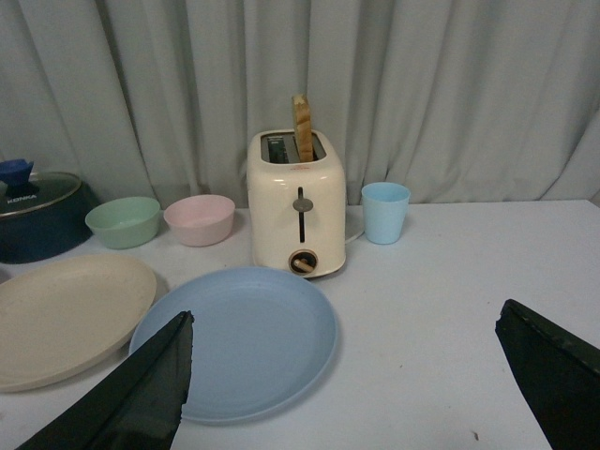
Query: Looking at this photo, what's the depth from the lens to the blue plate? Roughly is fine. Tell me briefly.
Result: Depth: 45 centimeters.
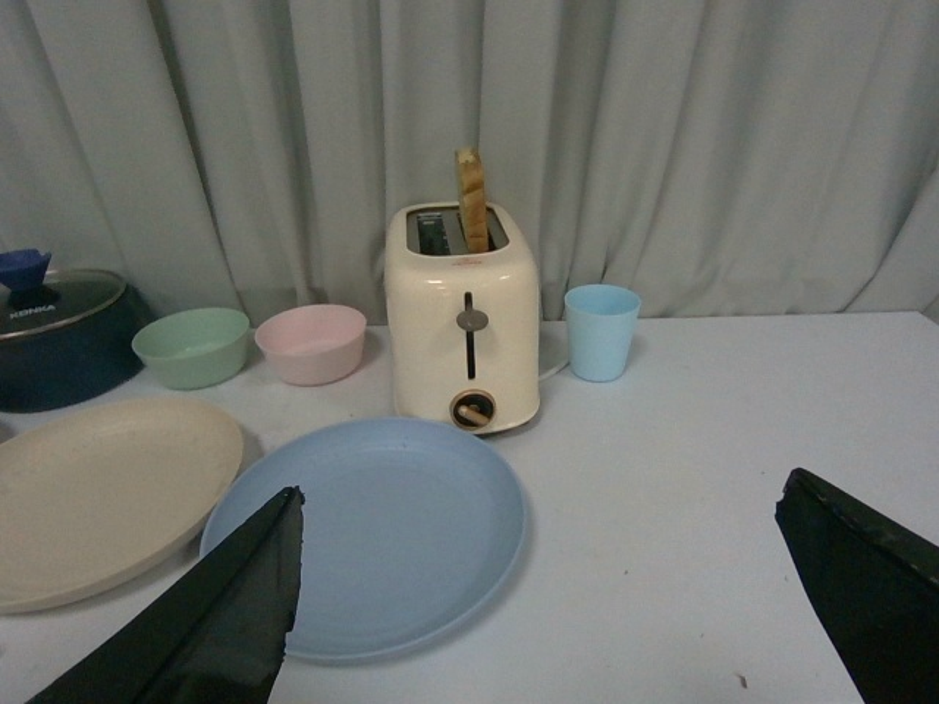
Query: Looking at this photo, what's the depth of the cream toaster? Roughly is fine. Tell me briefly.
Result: Depth: 45 centimeters.
